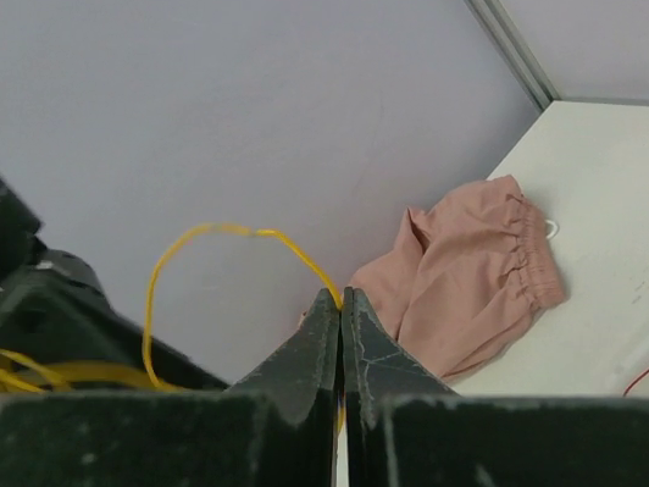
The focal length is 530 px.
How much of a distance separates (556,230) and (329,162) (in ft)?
1.06

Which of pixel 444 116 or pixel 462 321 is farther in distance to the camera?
pixel 444 116

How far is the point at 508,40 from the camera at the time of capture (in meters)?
0.79

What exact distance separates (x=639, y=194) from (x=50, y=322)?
625 millimetres

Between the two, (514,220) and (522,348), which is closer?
(522,348)

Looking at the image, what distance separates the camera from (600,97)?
760 mm

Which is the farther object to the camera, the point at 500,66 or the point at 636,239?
the point at 500,66

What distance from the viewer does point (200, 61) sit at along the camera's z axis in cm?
66.5

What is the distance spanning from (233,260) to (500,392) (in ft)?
1.30

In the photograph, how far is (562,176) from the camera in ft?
2.29

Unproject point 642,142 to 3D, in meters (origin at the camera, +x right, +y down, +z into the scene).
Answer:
(0.399, -0.127, 0.639)

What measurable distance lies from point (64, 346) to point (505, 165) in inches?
29.44

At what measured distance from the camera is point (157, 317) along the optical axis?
29.04 inches

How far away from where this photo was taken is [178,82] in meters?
0.66

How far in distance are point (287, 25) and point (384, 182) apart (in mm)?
265

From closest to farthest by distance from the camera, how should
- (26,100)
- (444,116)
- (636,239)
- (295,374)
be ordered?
(295,374) < (636,239) < (26,100) < (444,116)

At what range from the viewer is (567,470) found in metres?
0.03

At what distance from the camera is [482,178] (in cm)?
86.5

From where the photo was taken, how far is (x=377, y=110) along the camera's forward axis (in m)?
0.77

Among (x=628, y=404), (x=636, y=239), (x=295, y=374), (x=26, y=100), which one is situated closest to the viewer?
(x=628, y=404)

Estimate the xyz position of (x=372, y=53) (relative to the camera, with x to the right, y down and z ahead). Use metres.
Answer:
(0.069, -0.270, 0.741)

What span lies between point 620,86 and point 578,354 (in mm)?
414

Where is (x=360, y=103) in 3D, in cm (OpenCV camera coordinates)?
(5.3, -20.2, 75.5)
